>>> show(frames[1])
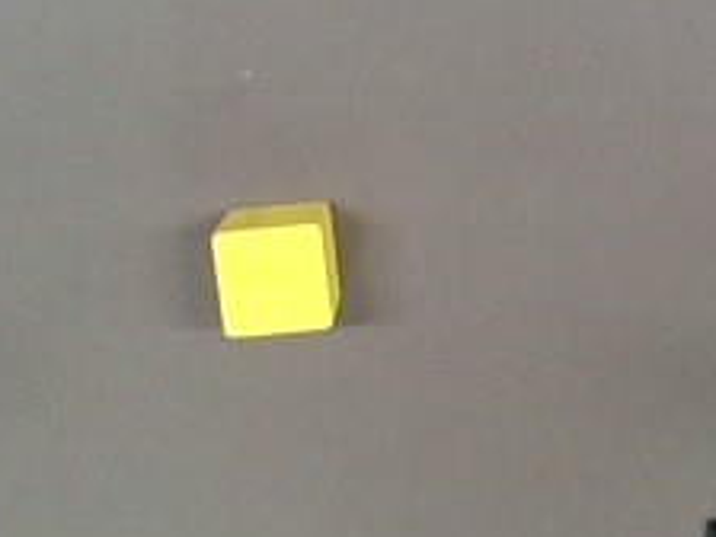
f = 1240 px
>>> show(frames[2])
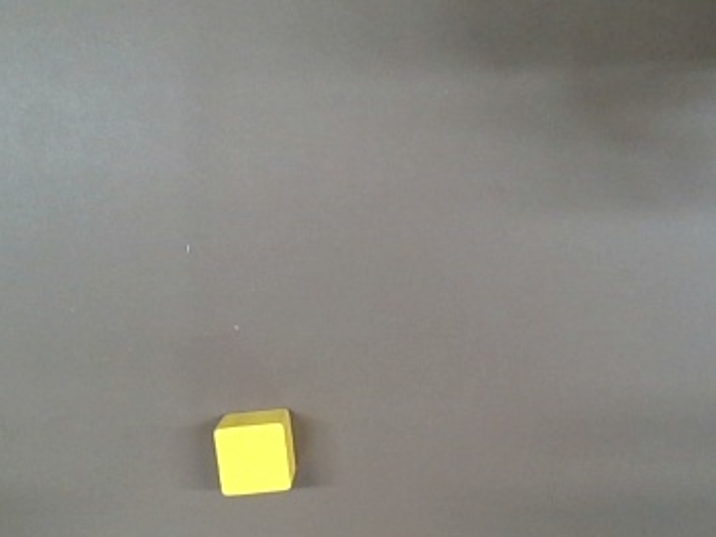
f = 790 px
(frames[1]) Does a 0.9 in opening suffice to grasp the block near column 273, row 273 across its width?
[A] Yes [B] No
[B]
